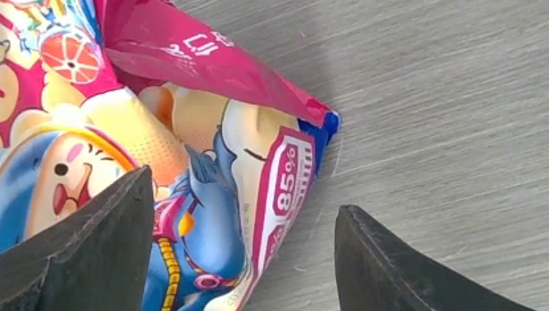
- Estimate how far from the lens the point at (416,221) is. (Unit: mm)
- 381mm
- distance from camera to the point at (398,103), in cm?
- 39.6cm
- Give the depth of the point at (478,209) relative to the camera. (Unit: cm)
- 37.1cm
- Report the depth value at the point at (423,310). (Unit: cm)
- 8.0cm
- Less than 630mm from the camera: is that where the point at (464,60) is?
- Yes
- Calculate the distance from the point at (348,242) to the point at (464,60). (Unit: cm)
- 29.4cm
